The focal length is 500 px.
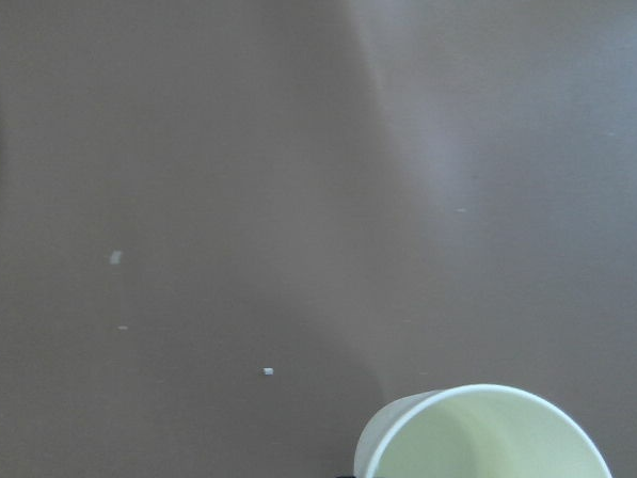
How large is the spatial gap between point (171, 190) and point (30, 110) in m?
0.089

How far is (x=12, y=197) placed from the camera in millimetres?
261

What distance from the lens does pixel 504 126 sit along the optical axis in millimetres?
305

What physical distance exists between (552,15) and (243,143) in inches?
8.88

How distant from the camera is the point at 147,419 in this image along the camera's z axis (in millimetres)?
242

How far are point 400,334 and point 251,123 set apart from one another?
0.145 m

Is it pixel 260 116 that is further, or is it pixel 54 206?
pixel 260 116

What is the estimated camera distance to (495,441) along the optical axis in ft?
0.717

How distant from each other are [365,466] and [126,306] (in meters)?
0.142

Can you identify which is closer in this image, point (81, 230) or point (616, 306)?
point (81, 230)

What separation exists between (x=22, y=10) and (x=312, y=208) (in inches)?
7.99

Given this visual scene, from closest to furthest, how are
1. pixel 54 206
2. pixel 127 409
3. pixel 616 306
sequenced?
1. pixel 127 409
2. pixel 54 206
3. pixel 616 306

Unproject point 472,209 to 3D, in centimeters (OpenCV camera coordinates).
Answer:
(9.0, -1.7, 28.9)

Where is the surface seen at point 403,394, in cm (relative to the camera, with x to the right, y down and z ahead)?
(4.5, 8.1, 25.9)

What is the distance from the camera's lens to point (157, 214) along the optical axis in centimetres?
26.7

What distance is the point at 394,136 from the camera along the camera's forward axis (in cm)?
29.5

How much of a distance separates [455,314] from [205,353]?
0.135m

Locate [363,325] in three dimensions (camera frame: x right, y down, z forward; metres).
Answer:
(0.024, 0.047, 0.265)

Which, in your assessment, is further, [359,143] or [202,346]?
[359,143]

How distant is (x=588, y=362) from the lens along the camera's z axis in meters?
0.274

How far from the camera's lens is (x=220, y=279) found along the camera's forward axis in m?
0.262

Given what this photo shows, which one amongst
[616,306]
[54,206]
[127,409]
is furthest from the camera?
[616,306]

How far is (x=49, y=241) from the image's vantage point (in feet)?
0.844
